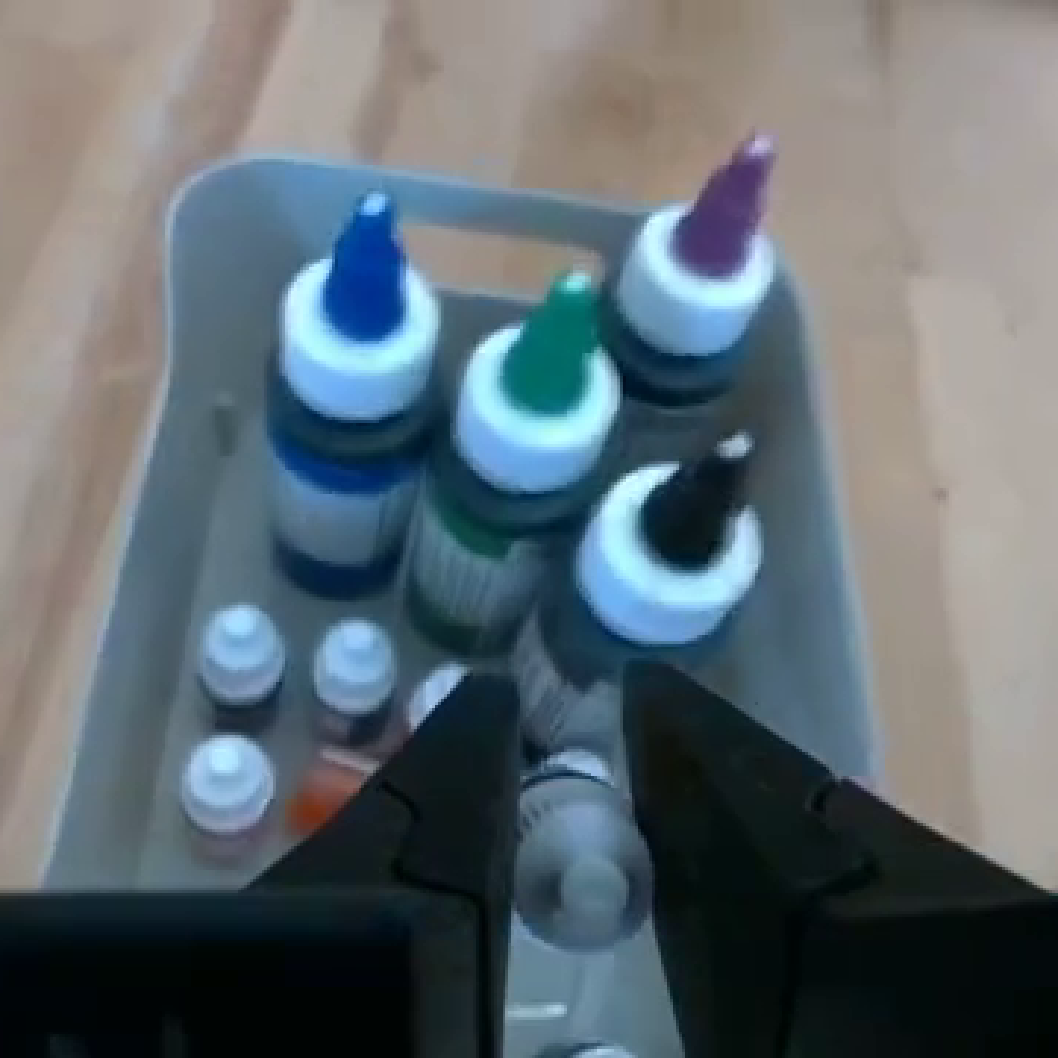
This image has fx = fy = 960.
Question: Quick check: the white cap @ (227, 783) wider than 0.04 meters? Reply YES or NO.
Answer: NO.

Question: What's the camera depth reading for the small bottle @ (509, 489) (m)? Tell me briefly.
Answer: From the lens, the small bottle @ (509, 489) is about 0.172 meters away.

